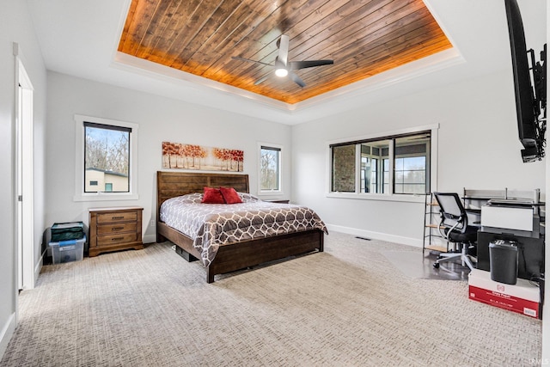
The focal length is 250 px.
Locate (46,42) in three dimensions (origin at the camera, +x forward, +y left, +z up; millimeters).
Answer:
(2959, 2719, 1679)

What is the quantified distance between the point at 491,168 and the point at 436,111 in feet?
3.96

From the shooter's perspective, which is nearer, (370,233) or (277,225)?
(277,225)

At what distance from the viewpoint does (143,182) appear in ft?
14.8

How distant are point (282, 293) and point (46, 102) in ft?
14.0

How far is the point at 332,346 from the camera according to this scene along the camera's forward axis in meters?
1.70

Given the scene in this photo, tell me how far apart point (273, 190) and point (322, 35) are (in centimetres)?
401

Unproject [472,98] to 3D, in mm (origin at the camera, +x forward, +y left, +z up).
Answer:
(3746, -2975, 1283)

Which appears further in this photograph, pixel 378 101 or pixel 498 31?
pixel 378 101

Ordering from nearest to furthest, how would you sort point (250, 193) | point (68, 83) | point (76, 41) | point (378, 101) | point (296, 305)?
point (296, 305)
point (76, 41)
point (68, 83)
point (378, 101)
point (250, 193)

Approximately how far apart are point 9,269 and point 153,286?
3.77 ft

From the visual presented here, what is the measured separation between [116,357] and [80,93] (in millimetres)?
4041

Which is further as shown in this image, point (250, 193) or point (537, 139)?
point (250, 193)

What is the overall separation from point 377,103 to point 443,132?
4.37 ft

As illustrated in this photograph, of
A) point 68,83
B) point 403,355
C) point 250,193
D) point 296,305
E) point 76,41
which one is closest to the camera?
point 403,355

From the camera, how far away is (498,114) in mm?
3518

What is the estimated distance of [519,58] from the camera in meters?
1.55

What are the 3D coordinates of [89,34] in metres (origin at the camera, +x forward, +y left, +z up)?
(2.80, 2.09, 1.68)

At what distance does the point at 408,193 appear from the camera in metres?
4.57

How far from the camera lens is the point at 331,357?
1603 millimetres

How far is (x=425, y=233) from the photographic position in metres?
4.20

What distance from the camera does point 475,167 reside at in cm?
373

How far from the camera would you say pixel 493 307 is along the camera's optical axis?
2.24 meters
